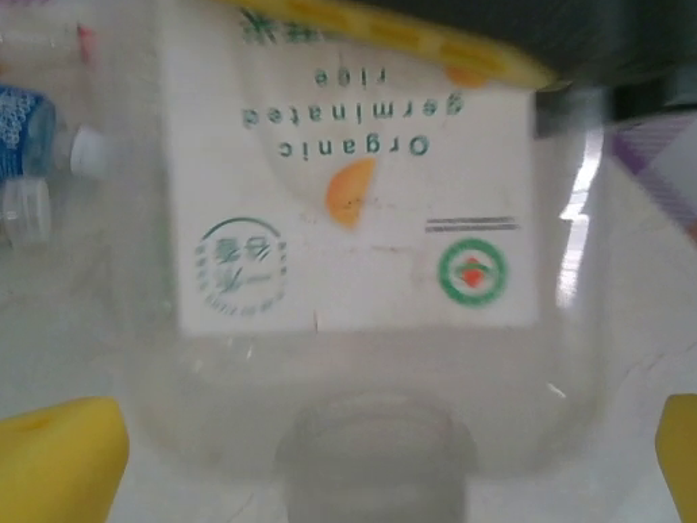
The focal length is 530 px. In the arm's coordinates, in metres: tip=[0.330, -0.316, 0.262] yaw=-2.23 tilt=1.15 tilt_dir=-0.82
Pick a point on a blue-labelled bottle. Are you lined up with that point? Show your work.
Blue-labelled bottle: pixel (14, 135)
Going straight down, the gripper lands: below the picture
Gap right in the picture ≈ -0.166 m
Gap up in the picture ≈ 0.201 m
Picture right, in the arm's axes = (cos(yaw), sin(yaw)) = (cos(-2.23), sin(-2.23)) = (-0.612, -0.790)
Picture up, in the arm's axes = (-sin(yaw), cos(yaw)) = (0.790, -0.612)
Move = gap right × picture right + gap up × picture up = -0.166 × (-0.612, -0.790) + 0.201 × (0.790, -0.612) = (0.260, 0.008) m
New position = tip + move = (0.330, -0.316) + (0.260, 0.008) = (0.590, -0.308) m
Distance to move = √(0.260² + 0.008²) = 0.260 m
Lined up (within 0.02 m)? 0.260 ≥ 0.02, so no
